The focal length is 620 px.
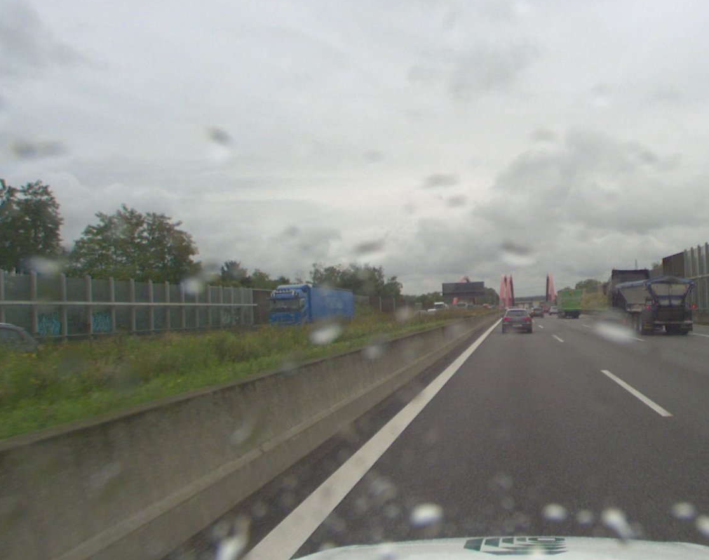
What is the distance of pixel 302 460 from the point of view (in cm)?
646

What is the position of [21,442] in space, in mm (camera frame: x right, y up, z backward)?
(-1555, -799, -3492)

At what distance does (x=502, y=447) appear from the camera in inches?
251

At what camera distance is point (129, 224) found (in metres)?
63.2

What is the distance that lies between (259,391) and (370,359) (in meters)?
4.38

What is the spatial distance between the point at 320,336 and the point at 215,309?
39706 millimetres

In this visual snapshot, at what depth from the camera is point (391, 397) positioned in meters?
10.7

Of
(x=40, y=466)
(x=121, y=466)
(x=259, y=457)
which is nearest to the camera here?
(x=40, y=466)

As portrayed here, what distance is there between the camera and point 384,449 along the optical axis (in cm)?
667

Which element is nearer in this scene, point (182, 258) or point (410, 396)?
point (410, 396)

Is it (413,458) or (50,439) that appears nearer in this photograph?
(50,439)

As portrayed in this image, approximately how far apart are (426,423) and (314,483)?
2702 mm

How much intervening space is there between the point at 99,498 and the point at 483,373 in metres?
10.9

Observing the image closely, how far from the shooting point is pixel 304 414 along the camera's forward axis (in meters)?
7.06

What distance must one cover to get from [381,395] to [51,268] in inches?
2319

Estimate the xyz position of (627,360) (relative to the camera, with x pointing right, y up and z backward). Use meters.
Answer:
(7.17, -2.12, -14.96)

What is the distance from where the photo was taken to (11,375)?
628cm

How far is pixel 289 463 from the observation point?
6285 millimetres

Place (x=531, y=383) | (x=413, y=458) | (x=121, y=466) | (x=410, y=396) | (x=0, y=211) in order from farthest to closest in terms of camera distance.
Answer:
1. (x=0, y=211)
2. (x=531, y=383)
3. (x=410, y=396)
4. (x=413, y=458)
5. (x=121, y=466)

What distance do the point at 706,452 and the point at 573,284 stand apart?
72789 millimetres

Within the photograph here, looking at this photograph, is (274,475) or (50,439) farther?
(274,475)

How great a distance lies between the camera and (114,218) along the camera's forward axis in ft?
206

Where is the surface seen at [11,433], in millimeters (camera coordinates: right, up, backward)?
(-1697, -803, -3715)
